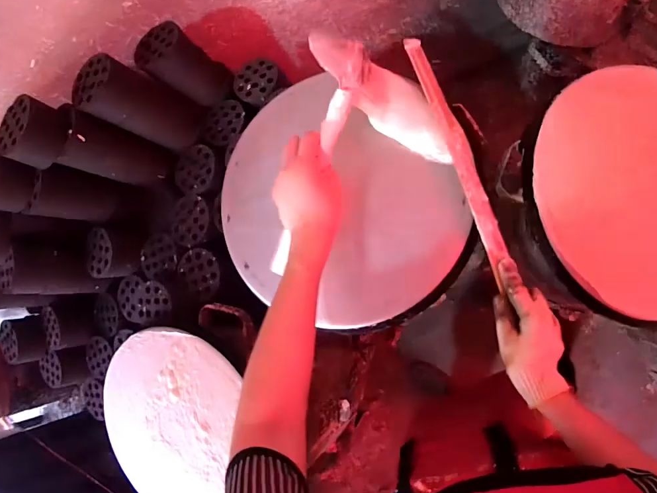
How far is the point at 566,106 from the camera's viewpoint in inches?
18.82

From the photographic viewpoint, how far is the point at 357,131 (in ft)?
1.82

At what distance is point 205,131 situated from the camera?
790 millimetres

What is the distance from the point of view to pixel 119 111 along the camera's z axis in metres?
0.62

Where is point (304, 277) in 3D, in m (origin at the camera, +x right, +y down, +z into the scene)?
(-0.026, 0.033, 0.432)

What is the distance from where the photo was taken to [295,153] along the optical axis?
1.511ft

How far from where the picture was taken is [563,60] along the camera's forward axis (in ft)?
2.74

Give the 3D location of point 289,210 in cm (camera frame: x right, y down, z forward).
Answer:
(-4.5, -4.1, 46.4)

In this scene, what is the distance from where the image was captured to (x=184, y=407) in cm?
59.7

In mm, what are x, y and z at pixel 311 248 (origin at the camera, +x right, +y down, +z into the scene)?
(-19, 2, 443)

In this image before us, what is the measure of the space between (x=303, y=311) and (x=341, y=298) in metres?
0.14

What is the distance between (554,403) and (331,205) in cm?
34.1

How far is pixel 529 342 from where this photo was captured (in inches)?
16.26

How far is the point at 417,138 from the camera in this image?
0.51 m

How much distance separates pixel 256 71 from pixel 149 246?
0.41 meters
